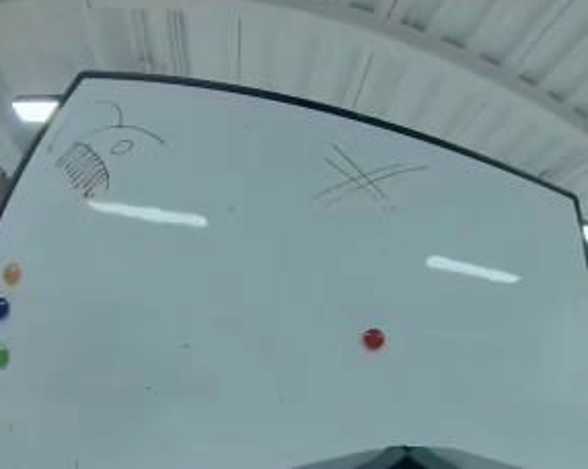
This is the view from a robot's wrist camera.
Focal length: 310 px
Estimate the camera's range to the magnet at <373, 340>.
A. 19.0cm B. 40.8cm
B

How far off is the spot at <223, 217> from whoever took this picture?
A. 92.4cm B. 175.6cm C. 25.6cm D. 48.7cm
D

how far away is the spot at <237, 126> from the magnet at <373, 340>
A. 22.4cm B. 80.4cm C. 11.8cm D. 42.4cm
D

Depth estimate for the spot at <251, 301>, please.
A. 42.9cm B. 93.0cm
A

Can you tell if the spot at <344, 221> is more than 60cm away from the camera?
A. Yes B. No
B

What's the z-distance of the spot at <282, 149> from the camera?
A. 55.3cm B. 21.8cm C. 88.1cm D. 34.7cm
A

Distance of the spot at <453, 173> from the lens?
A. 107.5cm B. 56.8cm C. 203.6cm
B

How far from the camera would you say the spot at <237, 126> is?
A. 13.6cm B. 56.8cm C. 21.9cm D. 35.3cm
B

